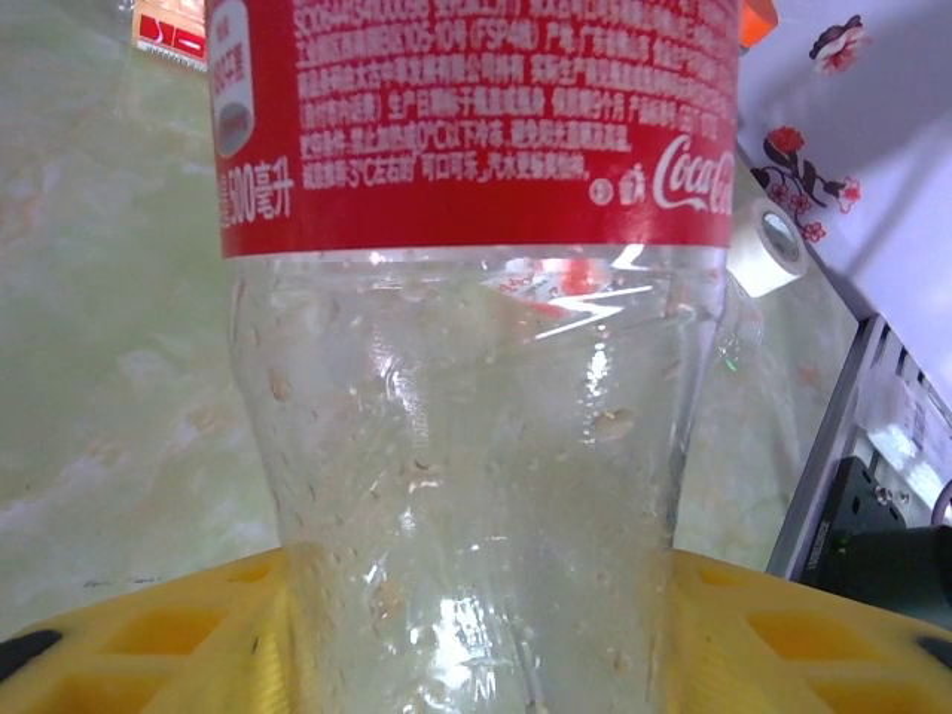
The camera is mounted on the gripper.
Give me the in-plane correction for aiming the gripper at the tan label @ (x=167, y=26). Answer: To face the tan label @ (x=167, y=26) head-on, the hand should translate 4.9 inches to the left and 2.9 inches up.
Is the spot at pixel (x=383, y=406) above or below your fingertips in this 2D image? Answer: In the 2D image, the spot at pixel (x=383, y=406) is above the fingertips.
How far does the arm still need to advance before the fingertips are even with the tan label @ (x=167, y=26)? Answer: Measured along the approach axis, the fingertips are short of the tan label @ (x=167, y=26) by 7.3 inches.
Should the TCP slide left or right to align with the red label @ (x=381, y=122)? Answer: Relative to the end effector, the red label @ (x=381, y=122) falls on the left.
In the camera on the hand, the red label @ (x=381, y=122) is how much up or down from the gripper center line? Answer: In the gripper frame, the vertical correction needed to align with the red label @ (x=381, y=122) is 2.5 inches up.
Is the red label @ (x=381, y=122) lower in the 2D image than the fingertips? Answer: No.
